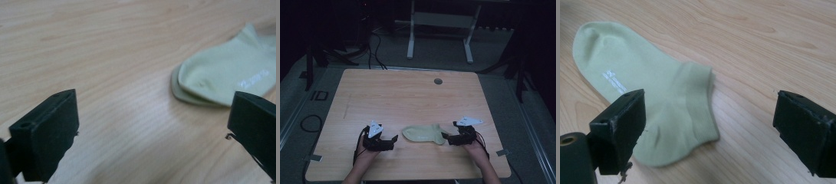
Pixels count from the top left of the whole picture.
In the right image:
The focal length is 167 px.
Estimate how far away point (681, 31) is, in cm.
22.2
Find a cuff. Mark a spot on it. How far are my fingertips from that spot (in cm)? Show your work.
Where the fingertips would meet: pixel (706, 104), depth ≈ 11.2 cm
Cuff: pixel (692, 111), depth ≈ 14.4 cm
Ahead = object depth − fingertip depth = 14.4 − 11.2 = 3.2 cm
Right of the fingertips ≈ -0.9 cm
Down from the fingertips ≈ 0.8 cm
Straight-line distance = √(ahead² + right² + down²) = √(3.2² + (-0.9)² + 0.8²) = 3.4 cm
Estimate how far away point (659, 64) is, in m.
0.173
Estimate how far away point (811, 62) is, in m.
0.178
